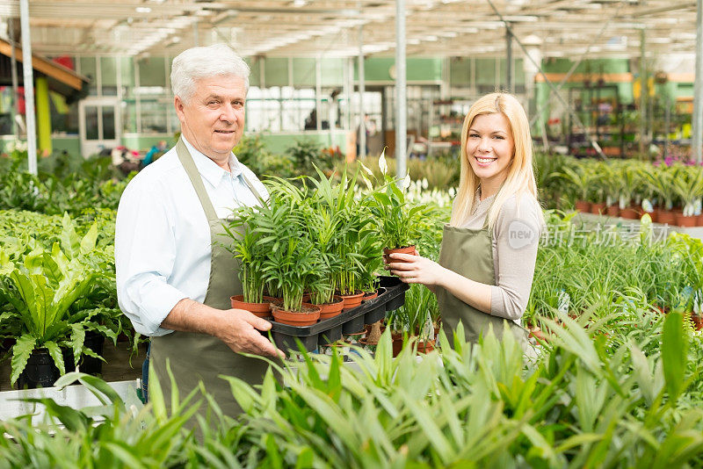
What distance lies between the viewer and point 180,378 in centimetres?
207

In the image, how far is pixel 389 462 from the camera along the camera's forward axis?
3.77 ft

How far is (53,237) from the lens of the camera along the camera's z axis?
4156mm

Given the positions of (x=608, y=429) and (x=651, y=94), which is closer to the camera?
(x=608, y=429)

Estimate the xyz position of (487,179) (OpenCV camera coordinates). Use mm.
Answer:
(397, -161, 2193)

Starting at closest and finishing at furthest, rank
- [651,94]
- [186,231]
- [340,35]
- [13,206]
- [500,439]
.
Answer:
1. [500,439]
2. [186,231]
3. [13,206]
4. [340,35]
5. [651,94]

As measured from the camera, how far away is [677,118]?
1839cm

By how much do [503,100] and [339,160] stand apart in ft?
28.2

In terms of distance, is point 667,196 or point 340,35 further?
point 340,35

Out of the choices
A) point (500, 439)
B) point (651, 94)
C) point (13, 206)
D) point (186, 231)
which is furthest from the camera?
point (651, 94)

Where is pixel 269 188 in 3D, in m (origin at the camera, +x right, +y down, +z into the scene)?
(-0.25, -0.14, 2.24)

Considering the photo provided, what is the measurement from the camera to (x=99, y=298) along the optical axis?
349 cm

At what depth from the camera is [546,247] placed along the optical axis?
4.26 meters

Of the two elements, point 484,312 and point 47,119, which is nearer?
point 484,312

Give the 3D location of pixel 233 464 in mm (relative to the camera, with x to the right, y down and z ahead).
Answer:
(-191, 372, 1213)

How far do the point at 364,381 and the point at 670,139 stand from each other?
58.0 feet

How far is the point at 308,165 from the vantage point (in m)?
9.70

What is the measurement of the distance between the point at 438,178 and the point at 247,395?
7137 millimetres

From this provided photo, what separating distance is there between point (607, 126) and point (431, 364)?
17.8 metres

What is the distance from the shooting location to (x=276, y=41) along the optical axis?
16625 mm

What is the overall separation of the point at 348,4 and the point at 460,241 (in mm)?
10562

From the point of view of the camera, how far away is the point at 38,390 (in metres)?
2.94

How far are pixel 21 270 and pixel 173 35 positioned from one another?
43.0 ft
